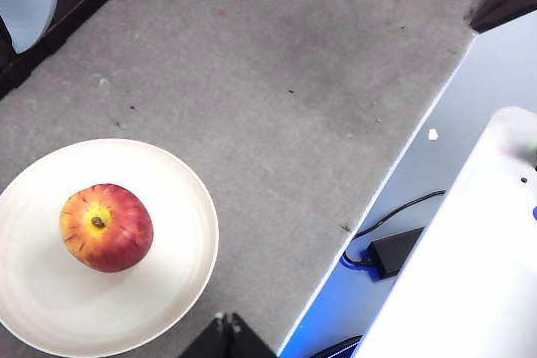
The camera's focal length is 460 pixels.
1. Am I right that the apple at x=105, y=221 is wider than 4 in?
no
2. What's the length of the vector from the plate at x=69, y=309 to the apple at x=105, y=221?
about 3.7 in
